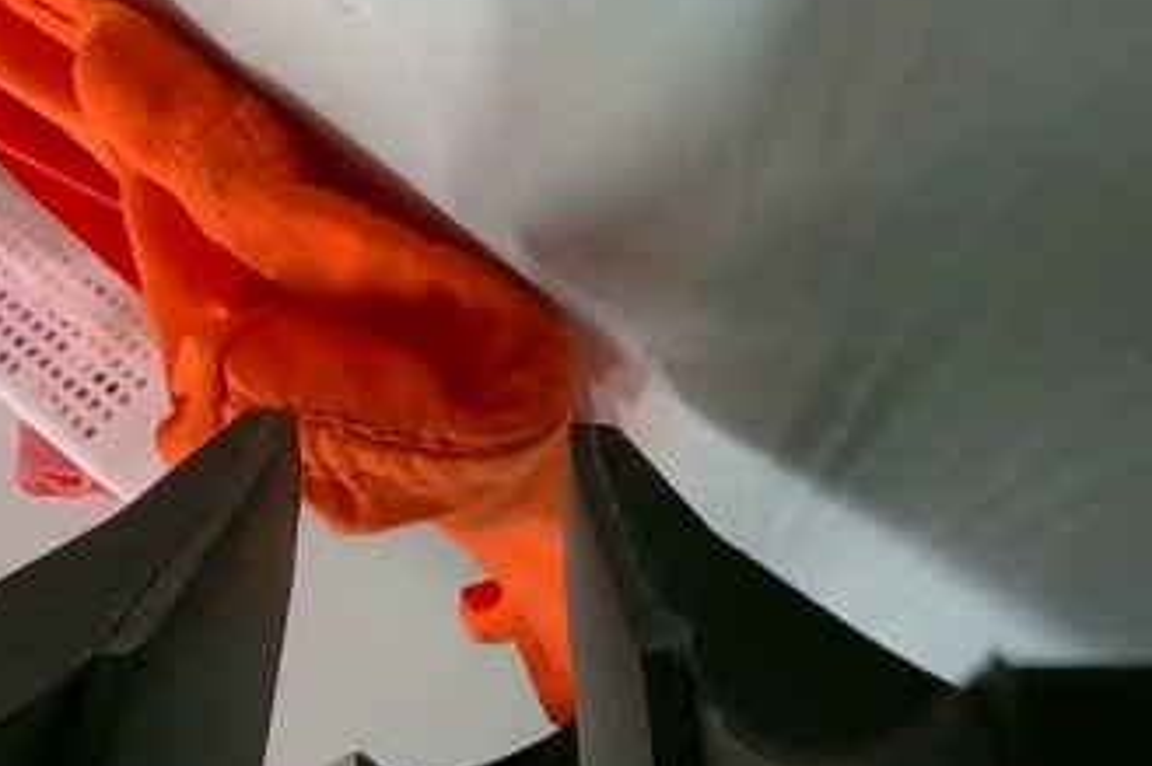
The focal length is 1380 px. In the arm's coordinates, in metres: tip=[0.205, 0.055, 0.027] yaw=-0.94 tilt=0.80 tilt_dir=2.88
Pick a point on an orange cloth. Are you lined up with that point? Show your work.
Orange cloth: pixel (309, 299)
Where the gripper would land if it went straight down: (556, 294)
Error right in the image ≈ -0.024 m
Error up in the image ≈ -0.013 m
Image right, in the arm's axes = (cos(yaw), sin(yaw)) = (cos(-0.94), sin(-0.94)) = (0.590, -0.808)
Image up, in the arm's axes = (-sin(yaw), cos(yaw)) = (0.808, 0.590)
Move = error right * image right + error up * image up = -0.024 * (0.590, -0.808) + (-0.013) * (0.808, 0.590) = (-0.025, 0.012) m
New position = tip + move = (0.205, 0.055) + (-0.025, 0.012) = (0.180, 0.067) m
Length of the move = sqrt((-0.025)^2 + 0.012^2) = 0.028 m
Lined up (within 0.02 m)? 0.028 >= 0.02, so no
